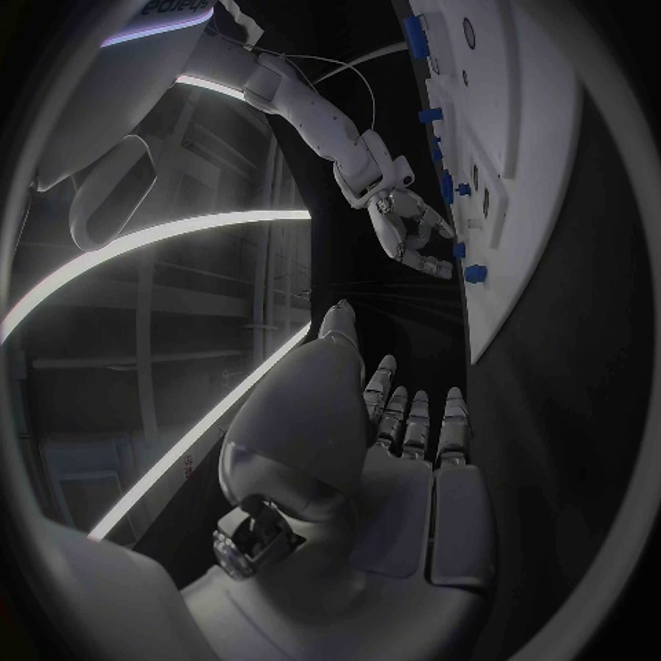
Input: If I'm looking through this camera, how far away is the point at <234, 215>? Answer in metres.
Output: Around 1.6m.
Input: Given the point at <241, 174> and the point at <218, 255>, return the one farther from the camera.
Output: The point at <241, 174>.
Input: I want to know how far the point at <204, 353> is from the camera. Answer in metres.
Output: Around 1.9m.
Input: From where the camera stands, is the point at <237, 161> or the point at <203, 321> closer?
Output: The point at <203, 321>.
